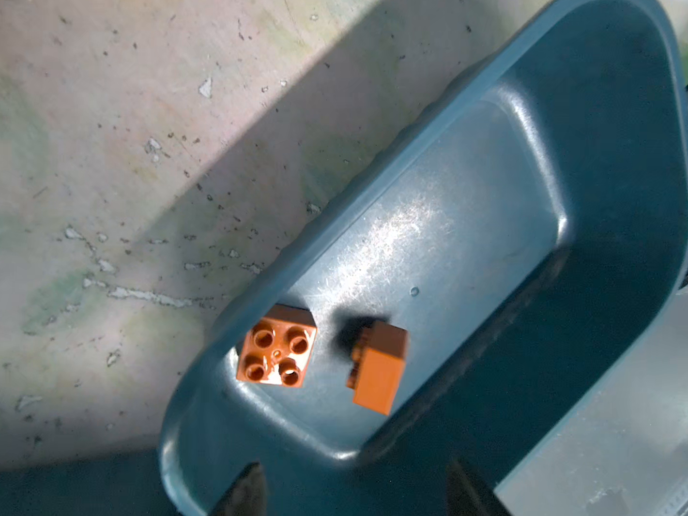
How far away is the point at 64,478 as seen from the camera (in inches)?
5.88

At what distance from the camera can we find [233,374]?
0.546 ft

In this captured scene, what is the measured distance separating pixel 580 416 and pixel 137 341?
35.7 centimetres

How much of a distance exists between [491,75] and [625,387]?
0.340m

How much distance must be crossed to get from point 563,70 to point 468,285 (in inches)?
4.38

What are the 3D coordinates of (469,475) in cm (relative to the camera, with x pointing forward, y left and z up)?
(7.8, -3.2, -5.2)

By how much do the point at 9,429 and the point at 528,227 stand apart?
0.947 ft

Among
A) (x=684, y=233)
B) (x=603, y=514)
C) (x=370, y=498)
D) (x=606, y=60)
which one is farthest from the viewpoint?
(x=603, y=514)

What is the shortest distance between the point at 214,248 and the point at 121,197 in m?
0.039

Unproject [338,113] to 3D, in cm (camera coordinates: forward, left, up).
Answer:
(15.8, 0.2, 6.2)

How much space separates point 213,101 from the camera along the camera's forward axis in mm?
142

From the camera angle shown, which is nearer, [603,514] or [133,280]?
[133,280]

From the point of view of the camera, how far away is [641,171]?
6.38 inches

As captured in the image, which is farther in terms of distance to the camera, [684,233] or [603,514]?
[603,514]

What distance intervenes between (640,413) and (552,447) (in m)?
0.125

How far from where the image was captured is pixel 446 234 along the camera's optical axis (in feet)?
0.618

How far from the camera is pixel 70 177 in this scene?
0.133m

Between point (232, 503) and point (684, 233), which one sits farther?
point (684, 233)

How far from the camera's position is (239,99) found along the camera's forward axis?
14.5cm

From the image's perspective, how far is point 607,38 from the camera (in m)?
0.130

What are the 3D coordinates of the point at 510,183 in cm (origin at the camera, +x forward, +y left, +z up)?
(19.3, -9.9, 4.0)

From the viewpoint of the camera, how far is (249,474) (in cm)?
8.3

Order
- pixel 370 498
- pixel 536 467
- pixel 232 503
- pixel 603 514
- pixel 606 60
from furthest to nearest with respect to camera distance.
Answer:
pixel 603 514 → pixel 536 467 → pixel 370 498 → pixel 606 60 → pixel 232 503
